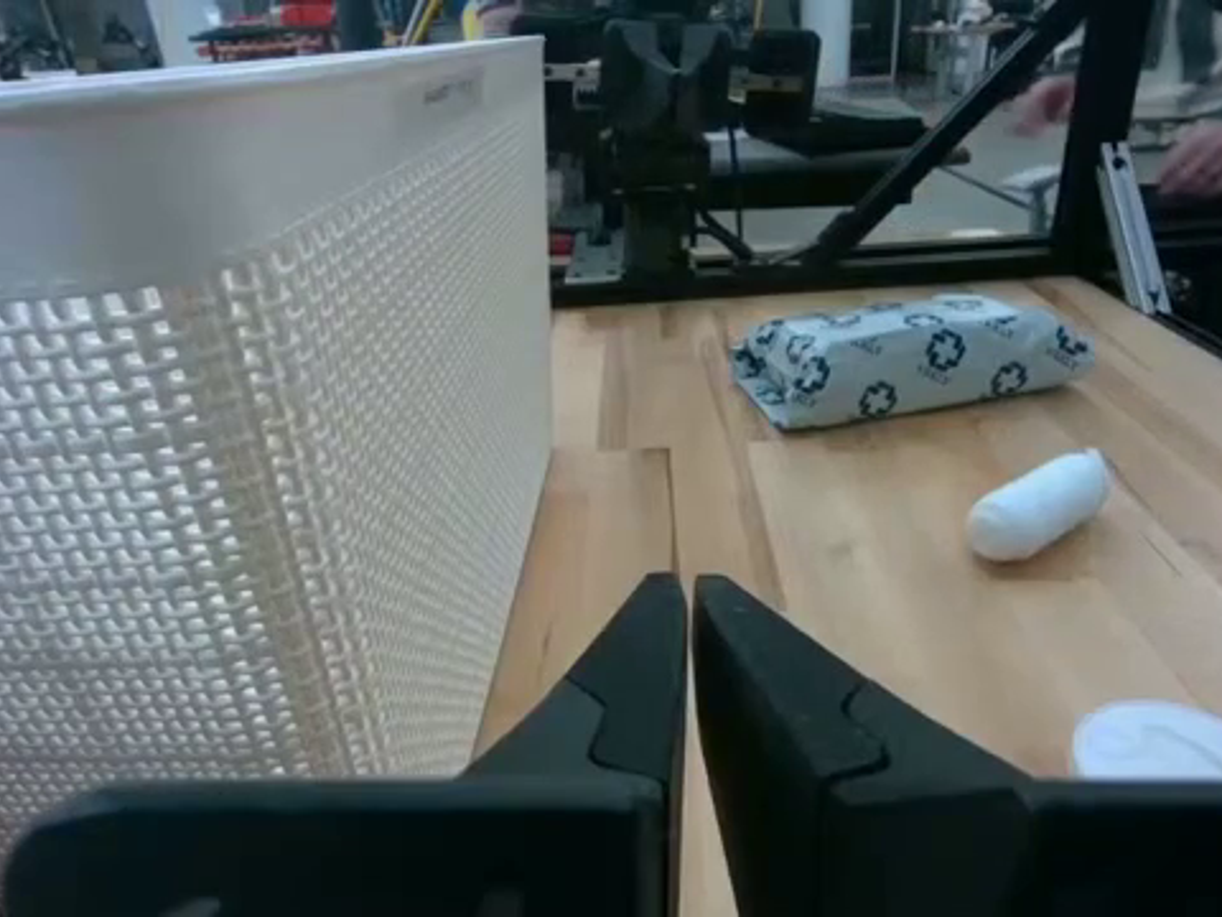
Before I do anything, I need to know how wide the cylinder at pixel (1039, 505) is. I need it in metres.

0.033

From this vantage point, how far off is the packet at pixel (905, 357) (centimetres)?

49.1

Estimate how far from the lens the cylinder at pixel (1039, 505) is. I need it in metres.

0.359

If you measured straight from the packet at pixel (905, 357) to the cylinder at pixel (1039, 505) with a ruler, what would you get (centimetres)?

15.6

